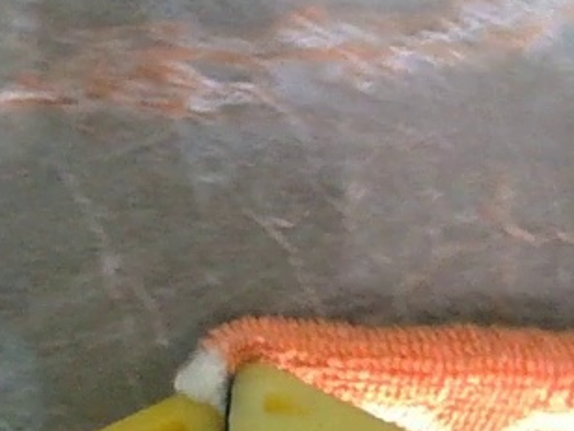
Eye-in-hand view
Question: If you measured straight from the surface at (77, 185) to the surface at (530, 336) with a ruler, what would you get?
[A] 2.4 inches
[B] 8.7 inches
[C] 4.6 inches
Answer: A

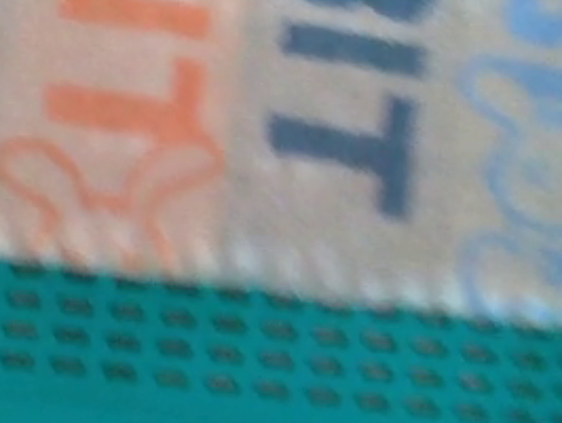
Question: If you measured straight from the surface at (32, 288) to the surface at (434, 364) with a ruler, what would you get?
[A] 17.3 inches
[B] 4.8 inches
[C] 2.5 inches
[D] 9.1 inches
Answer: B

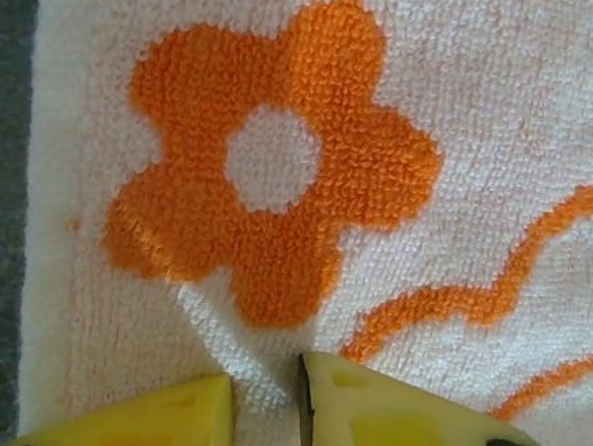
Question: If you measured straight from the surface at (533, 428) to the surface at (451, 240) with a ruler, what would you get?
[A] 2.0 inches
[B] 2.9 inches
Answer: A

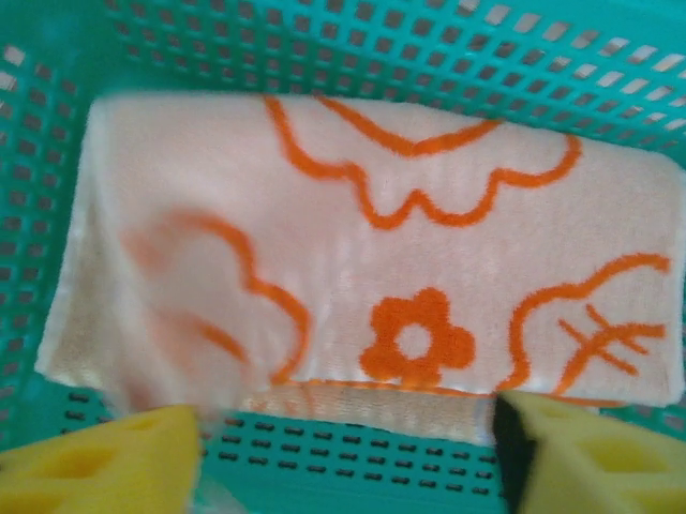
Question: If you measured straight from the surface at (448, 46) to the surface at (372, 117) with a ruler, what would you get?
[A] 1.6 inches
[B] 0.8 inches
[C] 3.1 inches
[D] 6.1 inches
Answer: A

